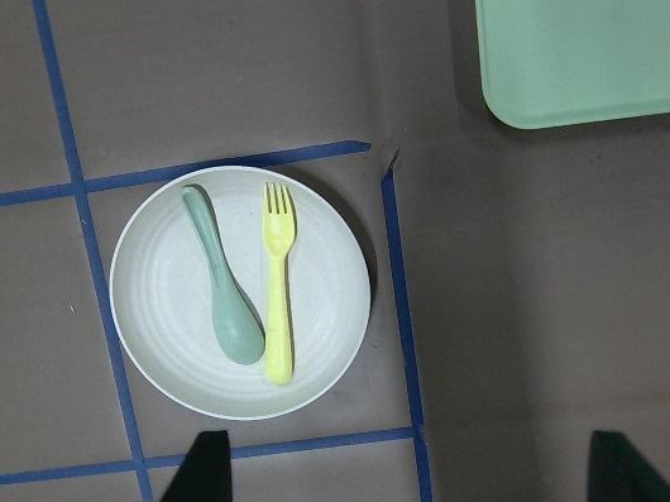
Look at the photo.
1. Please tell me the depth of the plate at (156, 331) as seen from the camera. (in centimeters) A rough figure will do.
I'd say 50cm.
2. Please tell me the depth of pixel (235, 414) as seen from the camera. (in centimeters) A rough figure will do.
I'd say 51cm.
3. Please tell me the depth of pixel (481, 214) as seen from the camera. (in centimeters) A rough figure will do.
I'd say 47cm.
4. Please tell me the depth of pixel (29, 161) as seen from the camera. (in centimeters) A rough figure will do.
I'd say 49cm.
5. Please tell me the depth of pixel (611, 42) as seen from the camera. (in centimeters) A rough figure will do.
I'd say 43cm.
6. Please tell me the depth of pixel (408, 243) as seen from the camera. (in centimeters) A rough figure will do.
I'd say 48cm.
